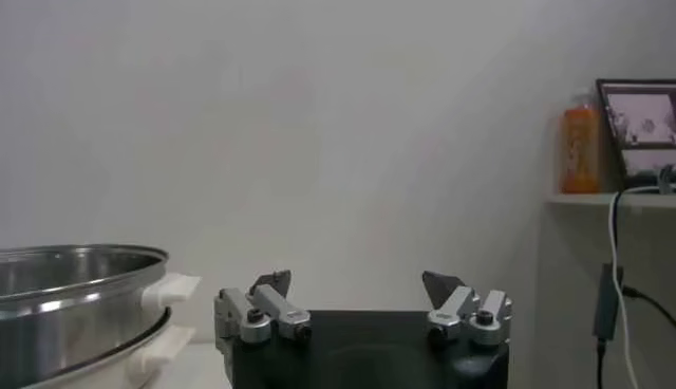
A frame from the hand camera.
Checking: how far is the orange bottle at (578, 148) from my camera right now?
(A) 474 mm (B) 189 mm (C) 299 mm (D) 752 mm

(D) 752 mm

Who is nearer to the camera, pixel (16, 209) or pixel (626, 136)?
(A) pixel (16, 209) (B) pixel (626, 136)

(A) pixel (16, 209)

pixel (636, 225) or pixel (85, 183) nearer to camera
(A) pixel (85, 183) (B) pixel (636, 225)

(A) pixel (85, 183)

